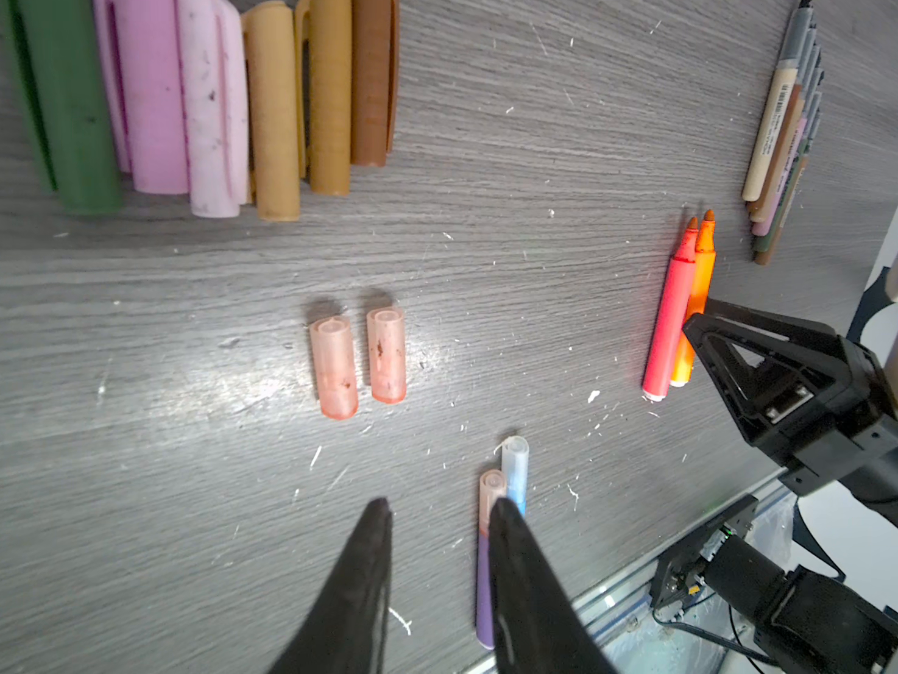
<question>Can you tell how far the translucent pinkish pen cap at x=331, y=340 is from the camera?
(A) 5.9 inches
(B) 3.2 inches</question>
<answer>(A) 5.9 inches</answer>
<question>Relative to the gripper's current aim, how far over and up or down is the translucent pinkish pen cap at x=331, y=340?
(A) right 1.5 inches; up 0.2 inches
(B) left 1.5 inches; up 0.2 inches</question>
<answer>(B) left 1.5 inches; up 0.2 inches</answer>
